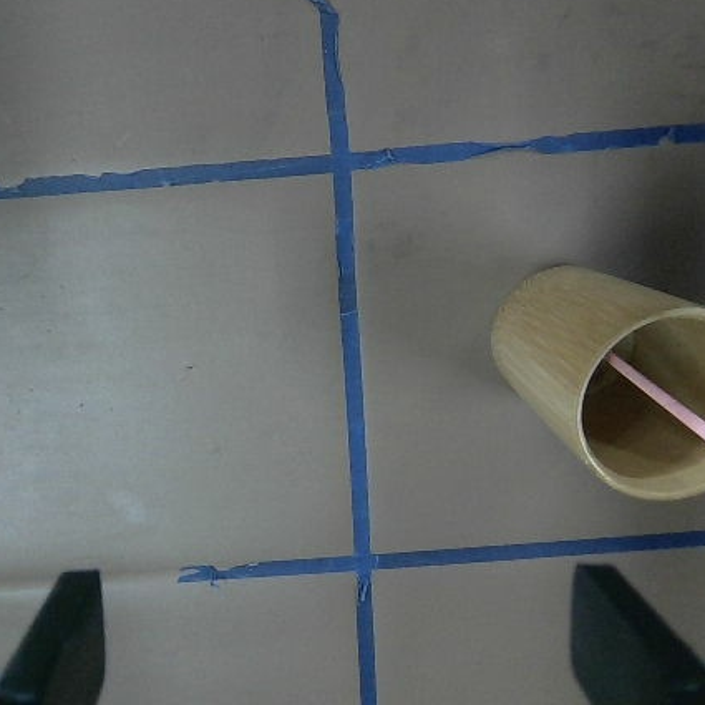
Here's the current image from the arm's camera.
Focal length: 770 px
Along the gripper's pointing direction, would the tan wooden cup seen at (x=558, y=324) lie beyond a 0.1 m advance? yes
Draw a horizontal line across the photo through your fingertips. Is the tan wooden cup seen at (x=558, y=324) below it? no
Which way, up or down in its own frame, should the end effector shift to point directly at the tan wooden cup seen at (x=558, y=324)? up
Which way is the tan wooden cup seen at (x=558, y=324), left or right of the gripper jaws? right
